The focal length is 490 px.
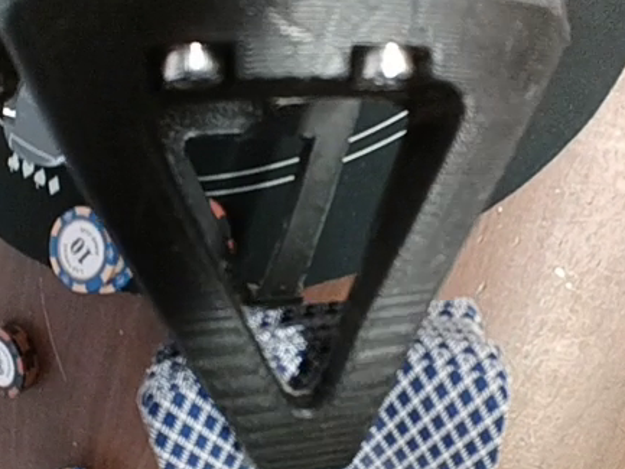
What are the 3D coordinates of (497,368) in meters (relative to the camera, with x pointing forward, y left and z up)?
(0.067, -0.028, -0.020)

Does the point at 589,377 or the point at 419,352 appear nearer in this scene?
the point at 419,352

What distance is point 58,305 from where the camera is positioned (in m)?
0.225

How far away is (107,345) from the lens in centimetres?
22.1

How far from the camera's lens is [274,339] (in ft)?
0.239

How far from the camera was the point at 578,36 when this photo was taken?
7.13 inches

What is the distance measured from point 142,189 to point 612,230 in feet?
0.660

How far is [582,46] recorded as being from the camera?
181 mm

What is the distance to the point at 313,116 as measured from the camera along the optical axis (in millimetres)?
134

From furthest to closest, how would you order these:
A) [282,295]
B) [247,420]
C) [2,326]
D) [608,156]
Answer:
[2,326]
[608,156]
[282,295]
[247,420]

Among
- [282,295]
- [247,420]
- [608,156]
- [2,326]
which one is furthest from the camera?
[2,326]

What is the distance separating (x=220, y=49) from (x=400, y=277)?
0.116ft

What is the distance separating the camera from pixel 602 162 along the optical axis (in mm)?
184

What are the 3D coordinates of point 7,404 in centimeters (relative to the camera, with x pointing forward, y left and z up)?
(23.4, 17.8, -9.8)

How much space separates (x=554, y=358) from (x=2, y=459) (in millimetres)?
315

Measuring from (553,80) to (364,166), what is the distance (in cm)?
9.2

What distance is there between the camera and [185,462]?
0.069m

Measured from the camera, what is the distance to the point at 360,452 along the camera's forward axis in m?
0.070

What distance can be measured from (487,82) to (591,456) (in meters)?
0.216

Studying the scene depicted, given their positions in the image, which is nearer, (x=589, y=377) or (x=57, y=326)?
(x=589, y=377)

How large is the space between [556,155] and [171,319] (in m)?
0.181

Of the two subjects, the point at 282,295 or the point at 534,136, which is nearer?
the point at 282,295

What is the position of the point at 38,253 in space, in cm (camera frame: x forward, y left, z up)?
(22.2, 14.0, -0.9)
